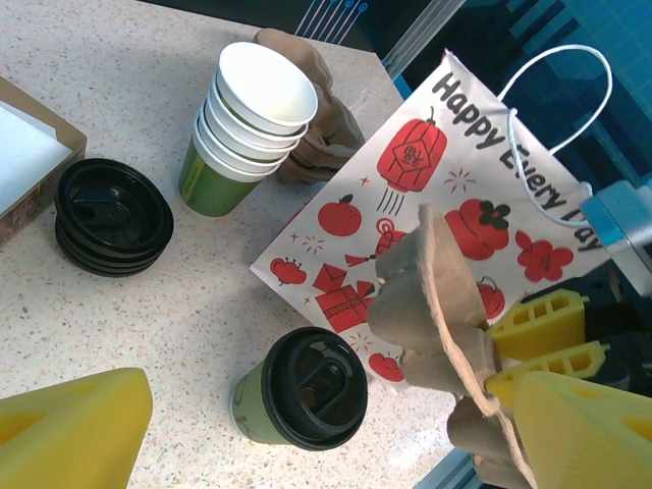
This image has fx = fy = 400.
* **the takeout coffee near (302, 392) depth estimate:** 278 millimeters
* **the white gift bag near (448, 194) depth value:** 285 millimeters
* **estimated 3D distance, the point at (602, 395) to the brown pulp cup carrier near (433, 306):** 93 millimeters
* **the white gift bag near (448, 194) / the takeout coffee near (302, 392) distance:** 175 millimeters
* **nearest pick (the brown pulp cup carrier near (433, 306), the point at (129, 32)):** the brown pulp cup carrier near (433, 306)
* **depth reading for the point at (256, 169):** 353 millimeters
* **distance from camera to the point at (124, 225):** 340 millimeters
